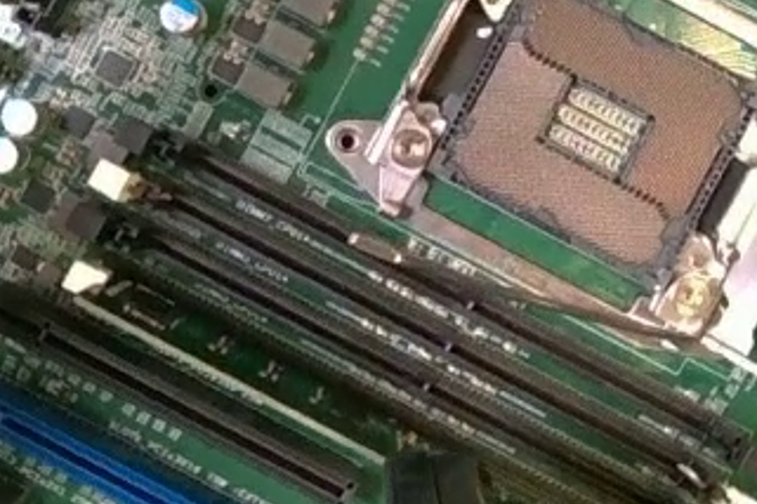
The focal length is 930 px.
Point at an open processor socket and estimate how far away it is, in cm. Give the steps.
Location: (600, 128)
Endpoints: (479, 68), (714, 189)
Span in the image = √((714 - 479)² + (189 - 68)²) = 264 px
True span ≈ 5.9 cm
Depth = focal length · true span / span in the image = 930 · 5.9 / 264 = 20.8 cm
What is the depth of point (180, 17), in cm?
20.0
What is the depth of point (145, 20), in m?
0.209
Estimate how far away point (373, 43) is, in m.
0.208
